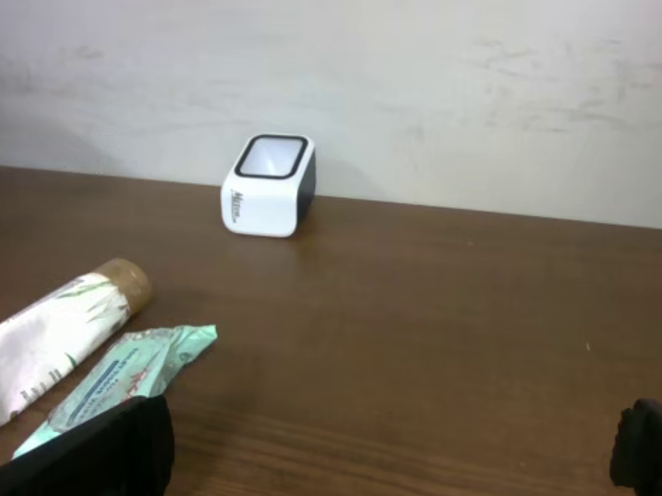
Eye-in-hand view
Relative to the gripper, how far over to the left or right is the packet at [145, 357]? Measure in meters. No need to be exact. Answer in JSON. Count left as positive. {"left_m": 0.16}
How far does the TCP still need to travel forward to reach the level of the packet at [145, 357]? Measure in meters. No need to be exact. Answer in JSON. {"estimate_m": 0.17}
